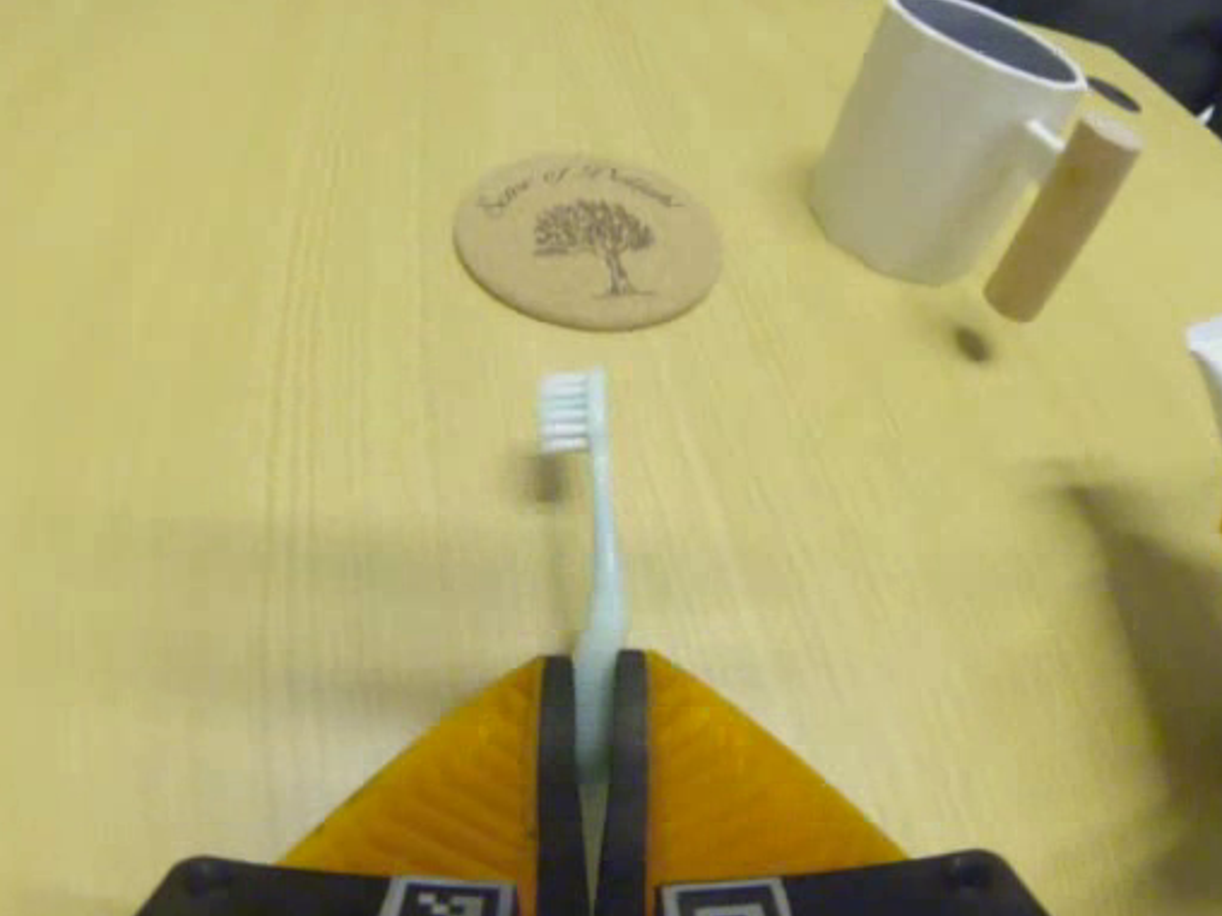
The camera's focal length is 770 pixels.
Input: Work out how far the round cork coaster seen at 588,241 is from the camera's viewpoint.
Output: about 26.5 cm
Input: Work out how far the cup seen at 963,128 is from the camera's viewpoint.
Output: about 23.3 cm
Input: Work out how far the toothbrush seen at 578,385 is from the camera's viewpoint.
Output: about 18.2 cm
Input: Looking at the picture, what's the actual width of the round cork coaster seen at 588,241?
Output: about 9.4 cm
